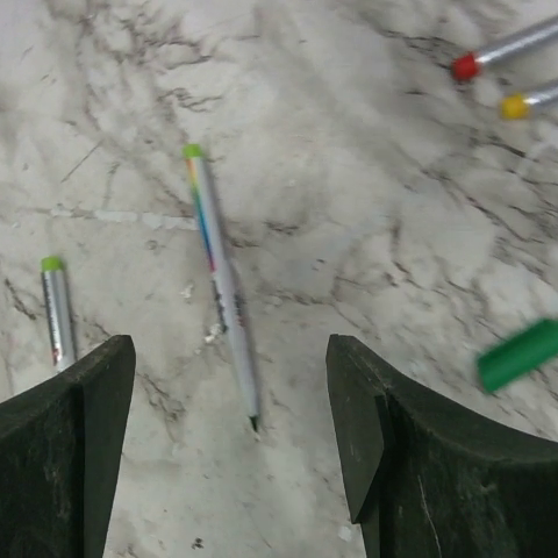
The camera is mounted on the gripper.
From the camera's view, which side of the gripper is the loose green cap at pixel <530, 351> on, right or left?
A. right
B. left
A. right
As a diptych made by cutting this image in two, which panel omits the loose green cap at pixel <530, 351>, right or left?
A. right
B. left
B. left
